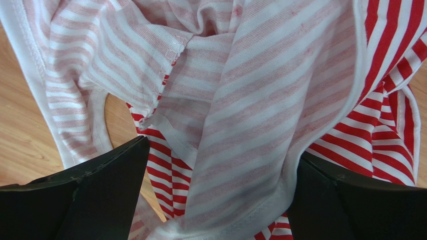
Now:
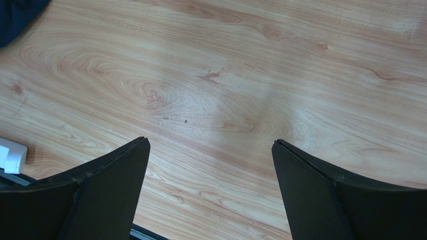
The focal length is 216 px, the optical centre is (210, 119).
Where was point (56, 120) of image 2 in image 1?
[16, 132]
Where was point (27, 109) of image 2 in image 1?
out of view
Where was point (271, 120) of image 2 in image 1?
hidden
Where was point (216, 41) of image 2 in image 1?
hidden
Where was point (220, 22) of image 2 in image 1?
hidden
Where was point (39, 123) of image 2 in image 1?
out of view
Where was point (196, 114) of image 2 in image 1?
hidden
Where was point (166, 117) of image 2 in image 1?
hidden
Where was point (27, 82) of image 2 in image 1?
out of view
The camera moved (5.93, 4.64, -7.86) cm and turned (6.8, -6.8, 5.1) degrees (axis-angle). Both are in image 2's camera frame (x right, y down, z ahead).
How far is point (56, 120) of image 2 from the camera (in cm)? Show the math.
Same point in image 1: (16, 132)
Lens distortion: small
Without the rotation = (16, 132) rotated by (-6.8, 6.8, -5.1) degrees = (58, 171)
Parallax in y = 171 - 120 = 51 px
Pixels from centre = 171 - 119 = 52 px
Depth = (focal length * move down - pixels from centre * move ahead) / parallax = (216 * 4.64 - 52 * (-7.86)) / 51 = (1002.24 - (-408.72)) / 51 = 1410.96 / 51 = 27.7 cm
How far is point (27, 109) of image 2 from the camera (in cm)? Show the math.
Same point in image 1: out of view, so can't triangulate
Depth by eye: about 28.5 cm
